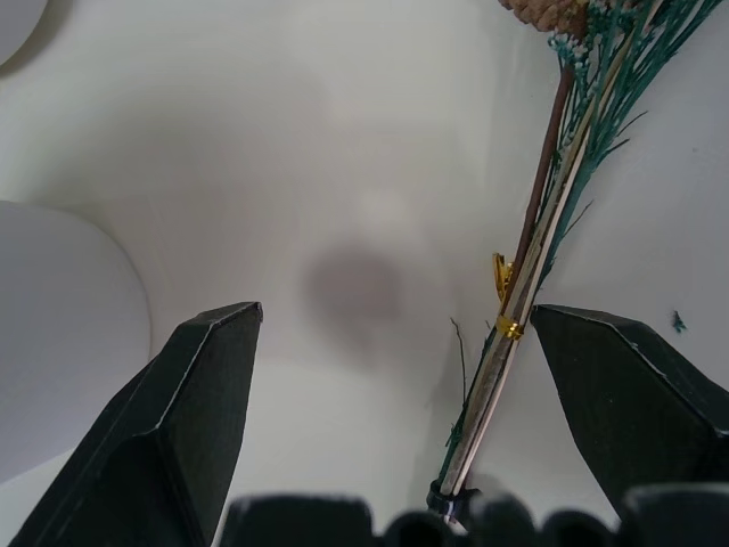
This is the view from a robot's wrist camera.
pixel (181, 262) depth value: 14 cm
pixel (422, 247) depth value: 12 cm
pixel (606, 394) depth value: 8 cm
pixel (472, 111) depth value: 12 cm
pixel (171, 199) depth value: 14 cm
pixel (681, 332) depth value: 11 cm
